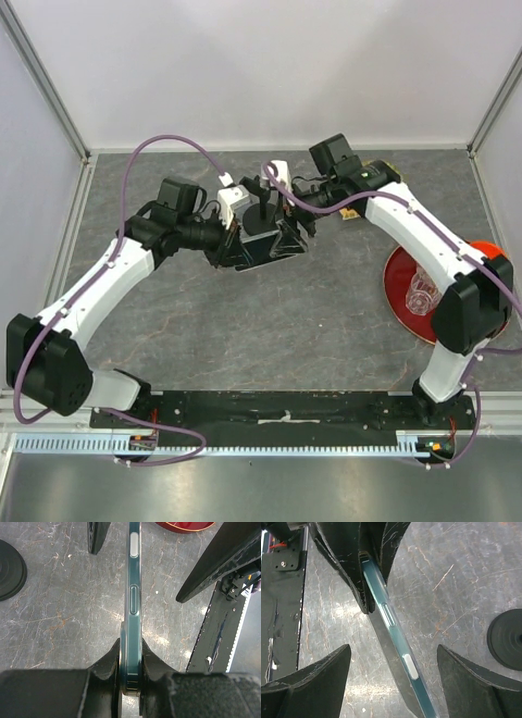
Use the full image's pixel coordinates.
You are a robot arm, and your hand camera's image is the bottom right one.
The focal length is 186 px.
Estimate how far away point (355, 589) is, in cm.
15.1
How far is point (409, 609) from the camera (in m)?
0.378
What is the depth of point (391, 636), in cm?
13.4
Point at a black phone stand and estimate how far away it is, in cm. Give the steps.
Pixel: (510, 643)
Edges: (517, 608), (517, 670)
Size in the image = 670 - 608 = 62 px
Real size ≈ 11.0 cm
Depth = focal length · real size / size in the image = 186 · 11.0 / 62 = 33.0 cm
